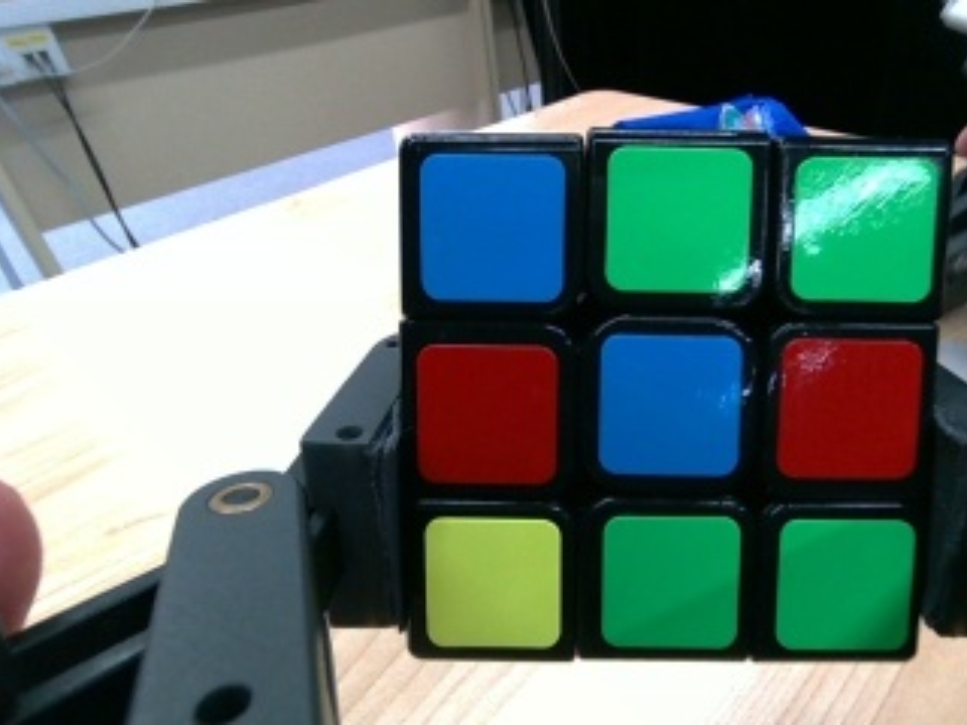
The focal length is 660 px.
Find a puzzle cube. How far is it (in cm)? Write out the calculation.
Location: (672, 394)
Opposite edges: (403, 394), (932, 394)
Size in pixels = 932 − 403 = 529 px
True size ≈ 6.0 cm
Distance from the camera = focal length × true size ÷ size in pixels = 660 × 6.0 ÷ 529 = 7.5 cm
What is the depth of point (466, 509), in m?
0.07
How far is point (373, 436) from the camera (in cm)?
7.2
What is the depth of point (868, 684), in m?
0.17
